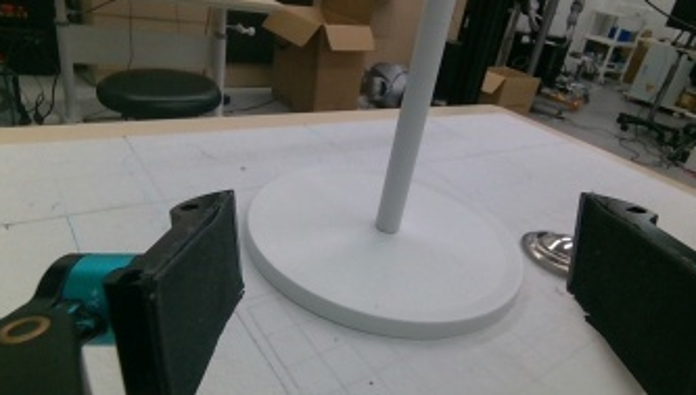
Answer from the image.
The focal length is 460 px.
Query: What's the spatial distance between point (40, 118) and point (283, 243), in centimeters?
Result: approximately 194.4 cm
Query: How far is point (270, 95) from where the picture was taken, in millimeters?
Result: approximately 2769 mm
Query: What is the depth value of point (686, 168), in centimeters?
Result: approximately 279.5 cm
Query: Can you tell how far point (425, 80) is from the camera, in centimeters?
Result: approximately 29.1 cm
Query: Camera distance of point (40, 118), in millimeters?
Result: approximately 1821 mm
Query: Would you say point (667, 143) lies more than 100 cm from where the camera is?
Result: yes
